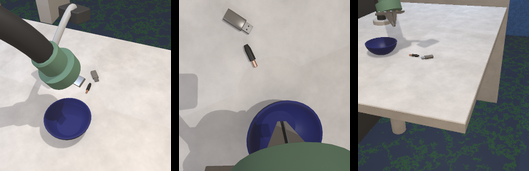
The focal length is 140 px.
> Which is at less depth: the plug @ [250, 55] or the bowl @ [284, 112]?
Should be the plug.
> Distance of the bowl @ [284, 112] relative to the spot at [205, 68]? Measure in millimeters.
About 141 millimetres apart.
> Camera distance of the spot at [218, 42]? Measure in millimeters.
Depth: 200 millimetres.
